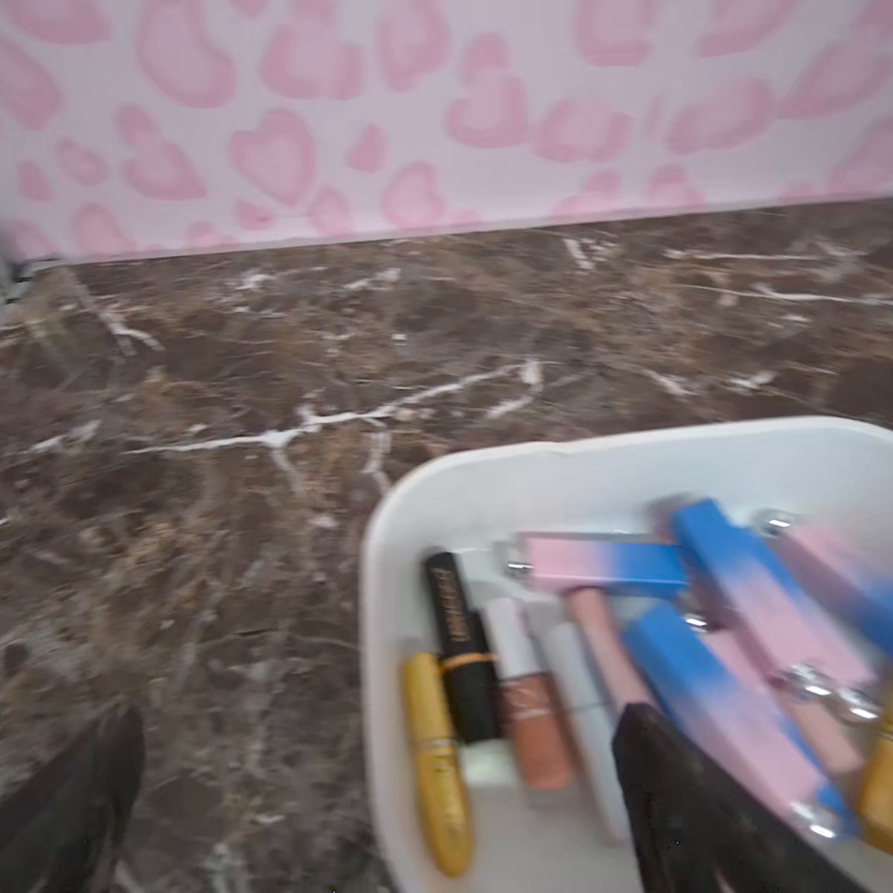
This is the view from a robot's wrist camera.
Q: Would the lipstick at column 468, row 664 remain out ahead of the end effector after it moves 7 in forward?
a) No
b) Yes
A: a
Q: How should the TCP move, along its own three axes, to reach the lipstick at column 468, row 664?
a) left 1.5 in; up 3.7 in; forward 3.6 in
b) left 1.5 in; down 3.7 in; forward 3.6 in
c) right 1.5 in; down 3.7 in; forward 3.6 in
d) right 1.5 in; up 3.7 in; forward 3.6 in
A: c
